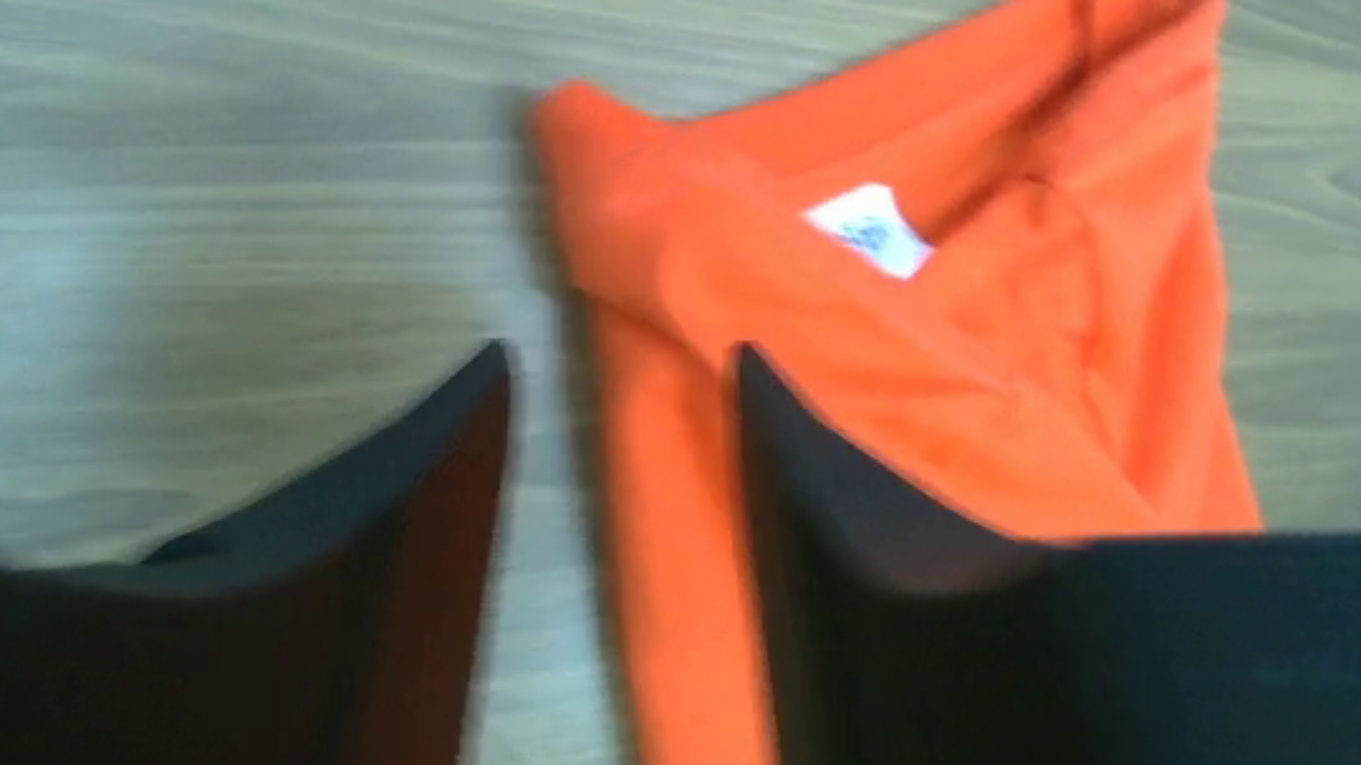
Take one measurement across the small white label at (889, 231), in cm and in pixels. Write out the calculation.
Physical span ≈ 2.5 cm
Endpoints: (838, 197), (926, 256)
Apparent span = √((926 - 838)² + (256 - 197)²) = 106 px
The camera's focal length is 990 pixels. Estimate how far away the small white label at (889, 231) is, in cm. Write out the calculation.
Depth = focal length × physical span / apparent span = 990 × 2.5 / 106 = 23.3 cm
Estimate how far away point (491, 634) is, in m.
0.201
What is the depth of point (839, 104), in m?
0.234
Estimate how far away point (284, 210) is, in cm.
18.3
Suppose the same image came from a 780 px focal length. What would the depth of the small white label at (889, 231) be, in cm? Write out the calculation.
Depth = focal length × physical span / apparent span = 780 × 2.5 / 106 = 18.4 cm
